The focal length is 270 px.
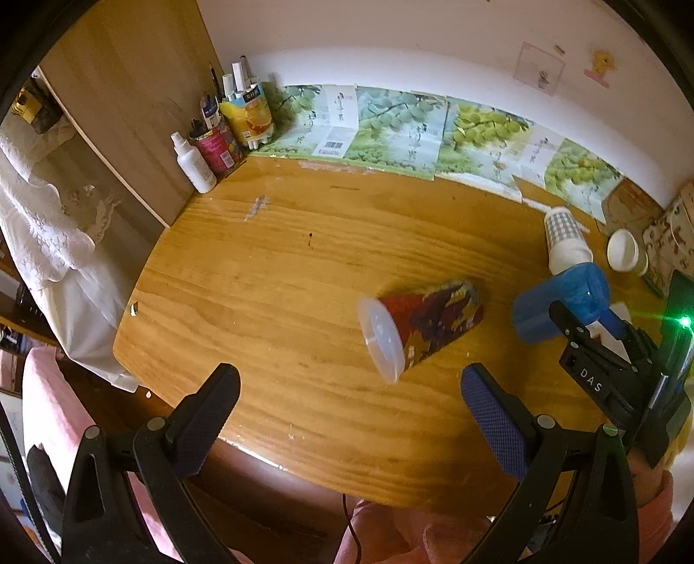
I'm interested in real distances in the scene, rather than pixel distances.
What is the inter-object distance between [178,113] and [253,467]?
3.890 ft

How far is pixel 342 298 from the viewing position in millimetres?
318

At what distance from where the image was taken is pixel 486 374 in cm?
9.3

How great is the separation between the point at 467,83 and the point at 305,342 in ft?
1.440

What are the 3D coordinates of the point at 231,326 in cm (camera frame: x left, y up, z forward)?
(15.0, -4.7, 31.8)

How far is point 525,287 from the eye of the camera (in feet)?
0.983

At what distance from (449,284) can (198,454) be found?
25.0 centimetres

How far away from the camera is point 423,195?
0.367 metres

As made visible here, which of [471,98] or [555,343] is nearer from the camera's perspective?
[555,343]

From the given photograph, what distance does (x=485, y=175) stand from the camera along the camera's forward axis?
1.225 feet

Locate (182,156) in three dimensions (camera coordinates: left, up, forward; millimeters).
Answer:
(275, 220, 339)

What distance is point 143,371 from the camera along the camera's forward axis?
11.91 inches

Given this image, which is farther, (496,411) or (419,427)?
(419,427)

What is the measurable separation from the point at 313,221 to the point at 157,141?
1.000 ft

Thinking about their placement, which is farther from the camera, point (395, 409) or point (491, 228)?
point (491, 228)

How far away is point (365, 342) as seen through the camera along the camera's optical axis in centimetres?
29.4

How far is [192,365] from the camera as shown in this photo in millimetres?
302
